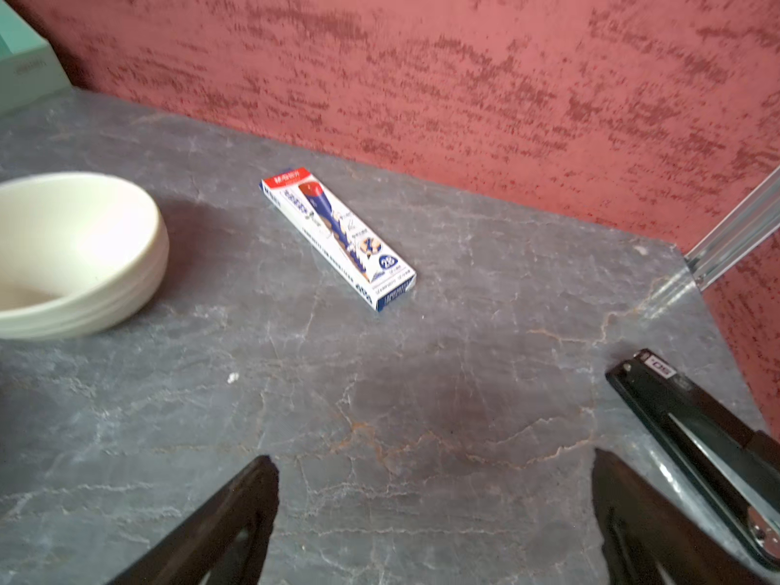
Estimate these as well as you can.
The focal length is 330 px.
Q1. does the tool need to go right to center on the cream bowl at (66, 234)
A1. No.

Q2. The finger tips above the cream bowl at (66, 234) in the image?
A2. No.

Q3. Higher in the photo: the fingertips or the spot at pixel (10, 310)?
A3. The spot at pixel (10, 310).

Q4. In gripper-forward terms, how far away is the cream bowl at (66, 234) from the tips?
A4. 16.4cm.

